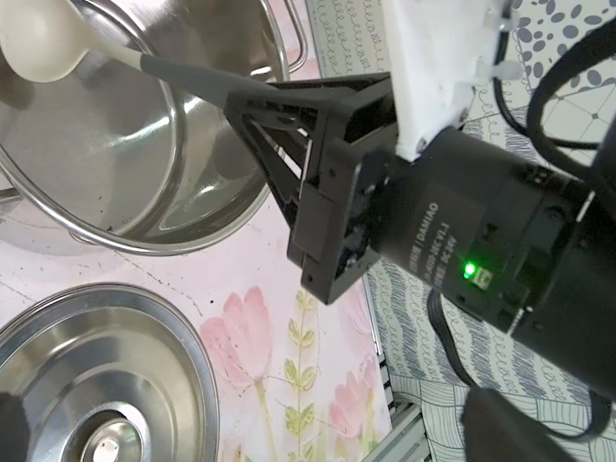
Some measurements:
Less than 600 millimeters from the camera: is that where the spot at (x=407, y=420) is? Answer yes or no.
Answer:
No.
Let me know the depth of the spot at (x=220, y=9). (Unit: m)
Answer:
Roughly 0.398 meters from the viewpoint.
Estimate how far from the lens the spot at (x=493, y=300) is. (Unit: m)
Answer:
It's 0.168 meters away.
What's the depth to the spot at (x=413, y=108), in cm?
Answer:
16.2 centimeters or so.
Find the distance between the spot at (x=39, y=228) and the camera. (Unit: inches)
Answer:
Maybe 14.5 inches.
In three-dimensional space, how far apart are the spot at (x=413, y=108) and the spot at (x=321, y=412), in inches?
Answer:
About 21.3 inches apart.
